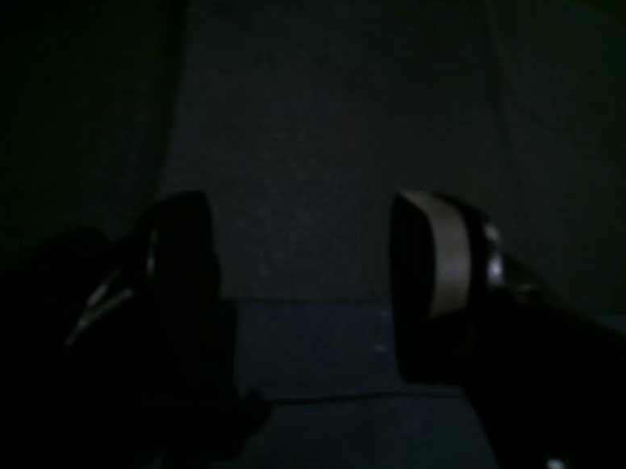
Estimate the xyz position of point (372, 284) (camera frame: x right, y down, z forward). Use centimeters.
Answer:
(3.3, 2.8, 24.6)

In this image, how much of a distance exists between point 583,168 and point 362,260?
220 millimetres

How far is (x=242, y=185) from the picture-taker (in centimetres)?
24.0

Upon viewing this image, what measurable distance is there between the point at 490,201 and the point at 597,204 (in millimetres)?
103

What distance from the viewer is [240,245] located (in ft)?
0.747

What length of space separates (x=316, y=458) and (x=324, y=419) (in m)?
0.017

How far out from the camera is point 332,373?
0.708 ft

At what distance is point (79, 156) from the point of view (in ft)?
0.695

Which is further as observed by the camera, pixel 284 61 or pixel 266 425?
pixel 284 61

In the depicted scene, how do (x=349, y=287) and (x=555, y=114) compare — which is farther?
(x=555, y=114)

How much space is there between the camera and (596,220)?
0.332 meters

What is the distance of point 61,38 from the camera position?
22.9 centimetres

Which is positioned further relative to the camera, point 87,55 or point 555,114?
point 555,114

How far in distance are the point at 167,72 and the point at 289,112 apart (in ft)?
0.234

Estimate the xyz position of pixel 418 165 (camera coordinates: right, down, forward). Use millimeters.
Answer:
(69, -45, 292)

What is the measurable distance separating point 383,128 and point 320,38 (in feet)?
0.244

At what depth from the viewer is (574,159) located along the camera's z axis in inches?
13.73

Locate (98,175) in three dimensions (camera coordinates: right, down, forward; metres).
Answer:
(-0.103, -0.028, 0.212)

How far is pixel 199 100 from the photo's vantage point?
24.9 cm

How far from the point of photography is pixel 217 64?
26.2cm
